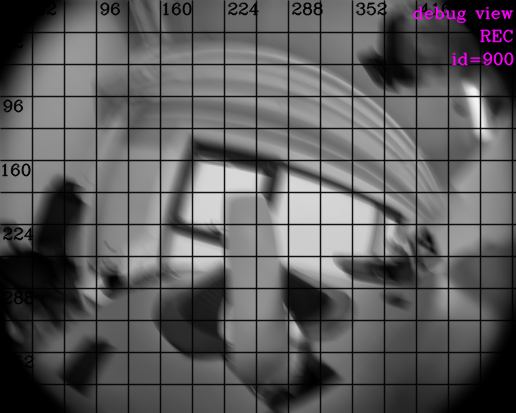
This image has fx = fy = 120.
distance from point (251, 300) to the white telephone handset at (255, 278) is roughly 0.7 inches
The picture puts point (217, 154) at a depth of 45.2 inches.
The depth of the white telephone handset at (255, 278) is 3.5 inches.
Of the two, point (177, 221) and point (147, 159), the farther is point (177, 221).
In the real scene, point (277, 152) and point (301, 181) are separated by 17.5 inches, point to point.
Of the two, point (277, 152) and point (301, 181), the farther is point (301, 181).
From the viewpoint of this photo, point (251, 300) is 3.2 inches away.
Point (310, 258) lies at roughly 47.3 inches from the camera.
